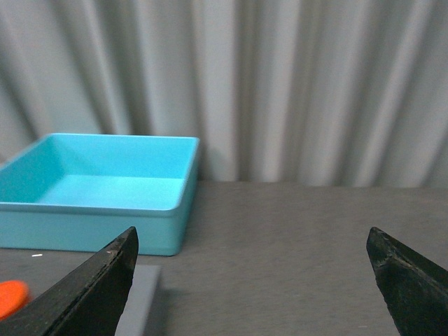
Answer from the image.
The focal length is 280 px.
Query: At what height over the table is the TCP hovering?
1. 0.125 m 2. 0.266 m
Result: 2
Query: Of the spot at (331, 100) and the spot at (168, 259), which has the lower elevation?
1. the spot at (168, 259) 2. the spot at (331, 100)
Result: 1
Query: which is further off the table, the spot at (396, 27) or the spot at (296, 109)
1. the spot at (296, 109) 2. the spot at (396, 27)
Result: 2
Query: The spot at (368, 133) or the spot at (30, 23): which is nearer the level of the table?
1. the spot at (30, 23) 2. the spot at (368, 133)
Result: 2
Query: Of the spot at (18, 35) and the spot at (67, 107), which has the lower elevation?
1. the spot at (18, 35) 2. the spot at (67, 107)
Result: 2
